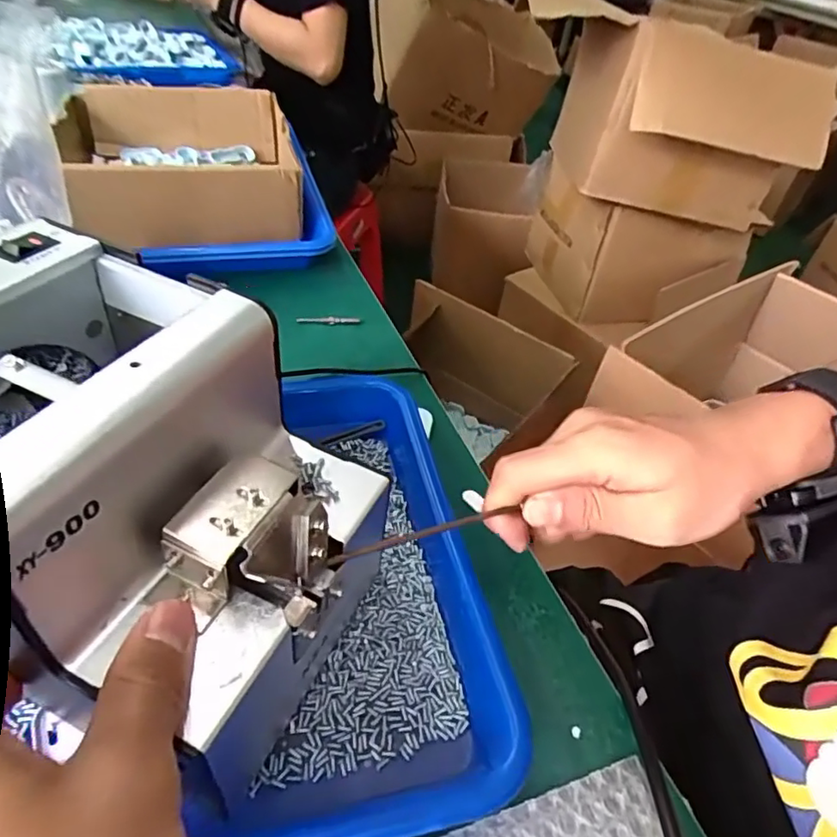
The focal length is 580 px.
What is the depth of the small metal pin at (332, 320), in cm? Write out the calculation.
Opposite edges: (295, 321), (361, 321)
Physical span ≈ 5.3 cm
Span in the image = 361 - 295 = 66 px
Depth = focal length * physical span / span in the image = 580 * 5.3 / 66 = 46.6 cm
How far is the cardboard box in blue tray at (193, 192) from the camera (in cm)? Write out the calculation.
Opposite edges: (62, 170), (302, 172)
Physical span ≈ 22.0 cm
Span in the image = sqrt((302 - 62)^2 + (172 - 170)^2) = 240 px
Depth = focal length * physical span / span in the image = 580 * 22.0 / 240 = 53.2 cm
